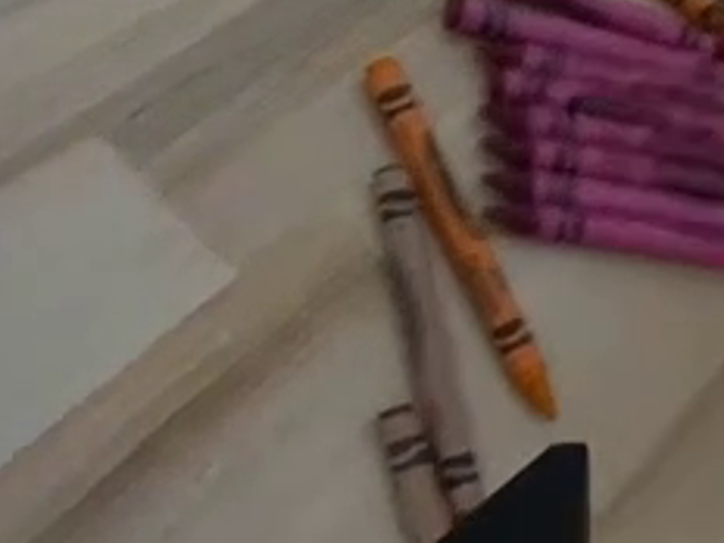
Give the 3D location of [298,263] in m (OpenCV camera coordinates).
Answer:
(-0.012, -0.001, 0.229)

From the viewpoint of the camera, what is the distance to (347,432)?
0.720 feet

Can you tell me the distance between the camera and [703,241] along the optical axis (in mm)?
249

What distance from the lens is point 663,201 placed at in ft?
0.819

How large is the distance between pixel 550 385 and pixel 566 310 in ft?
0.064

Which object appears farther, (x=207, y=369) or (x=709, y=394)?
(x=709, y=394)

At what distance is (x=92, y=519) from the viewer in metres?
0.204

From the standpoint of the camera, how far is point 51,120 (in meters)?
0.227

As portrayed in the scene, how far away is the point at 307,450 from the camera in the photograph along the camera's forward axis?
8.52 inches

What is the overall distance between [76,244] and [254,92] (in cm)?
5.1

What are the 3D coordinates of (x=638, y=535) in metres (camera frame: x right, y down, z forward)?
(0.063, 0.061, 0.226)

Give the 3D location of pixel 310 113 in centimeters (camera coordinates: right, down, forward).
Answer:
(-1.0, -3.6, 24.2)

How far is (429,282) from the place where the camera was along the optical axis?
9.13 inches

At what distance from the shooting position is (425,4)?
0.850 feet

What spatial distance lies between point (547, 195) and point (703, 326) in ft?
0.175

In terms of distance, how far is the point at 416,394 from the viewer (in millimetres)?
225

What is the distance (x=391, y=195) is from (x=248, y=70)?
1.65 inches

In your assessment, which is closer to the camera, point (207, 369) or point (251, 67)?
point (207, 369)
